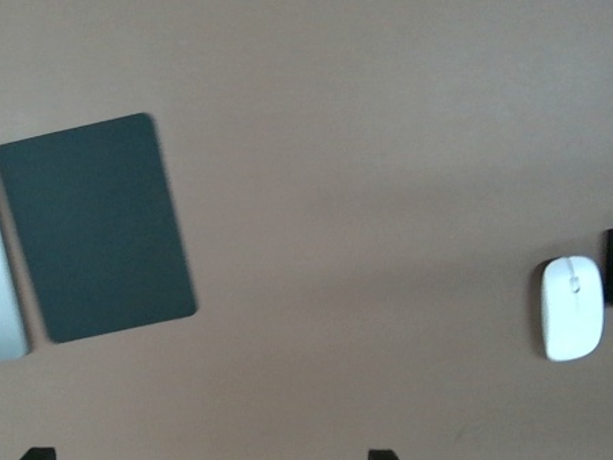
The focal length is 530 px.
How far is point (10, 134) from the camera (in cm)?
50.8
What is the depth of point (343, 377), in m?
0.571
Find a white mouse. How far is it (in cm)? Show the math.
Pixel: (571, 278)
Edges: (572, 256), (572, 358)
Apparent span = 358 - 256 = 102 px
Real span ~ 11.0 cm
Depth = focal length * real span / apparent span = 530 * 11.0 / 102 = 57.2 cm
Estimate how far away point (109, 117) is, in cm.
50.8
